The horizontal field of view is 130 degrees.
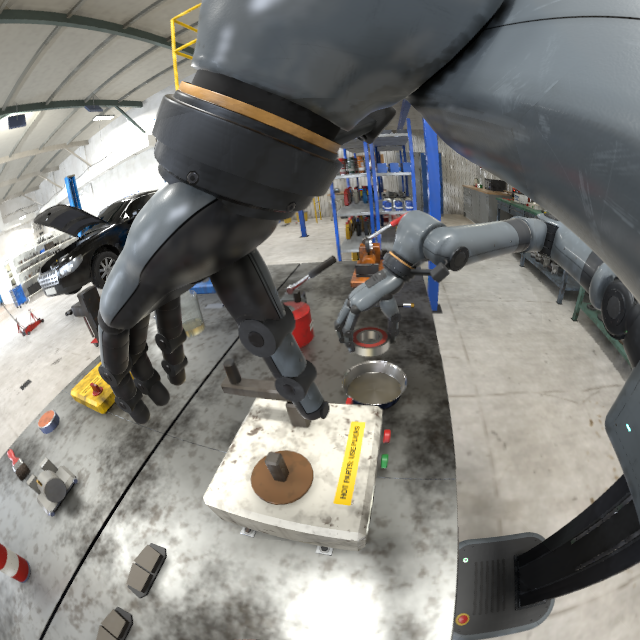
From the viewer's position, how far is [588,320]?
204.7cm

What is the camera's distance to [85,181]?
8667mm

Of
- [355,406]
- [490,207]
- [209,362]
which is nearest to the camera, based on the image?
[355,406]

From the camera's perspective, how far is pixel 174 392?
0.72m

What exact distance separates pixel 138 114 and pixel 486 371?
1294.9cm

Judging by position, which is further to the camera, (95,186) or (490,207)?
(95,186)

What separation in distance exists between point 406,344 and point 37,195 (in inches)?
879.64

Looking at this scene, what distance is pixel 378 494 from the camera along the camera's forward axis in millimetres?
423

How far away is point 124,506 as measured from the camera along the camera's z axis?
1.316 ft

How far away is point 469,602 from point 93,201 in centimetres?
1600.0

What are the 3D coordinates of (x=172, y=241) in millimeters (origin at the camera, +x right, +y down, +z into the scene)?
(-41, -22, 69)

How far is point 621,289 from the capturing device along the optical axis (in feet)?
0.80

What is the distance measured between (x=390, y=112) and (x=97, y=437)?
91.1 cm

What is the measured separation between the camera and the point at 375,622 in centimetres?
22.5

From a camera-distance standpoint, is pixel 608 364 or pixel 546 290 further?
pixel 546 290

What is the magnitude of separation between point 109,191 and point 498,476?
14.76 metres

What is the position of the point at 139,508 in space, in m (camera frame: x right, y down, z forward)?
(-0.369, 0.386, 0.403)

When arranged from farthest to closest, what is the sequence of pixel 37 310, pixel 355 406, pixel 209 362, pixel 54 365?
pixel 37 310, pixel 54 365, pixel 209 362, pixel 355 406

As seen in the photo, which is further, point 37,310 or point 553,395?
point 37,310

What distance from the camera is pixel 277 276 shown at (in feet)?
4.71

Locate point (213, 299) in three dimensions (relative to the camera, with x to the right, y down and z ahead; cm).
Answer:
(-51.2, -9.8, 128.9)

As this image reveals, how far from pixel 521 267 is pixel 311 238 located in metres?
4.16

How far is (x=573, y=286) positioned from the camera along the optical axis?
231.4cm
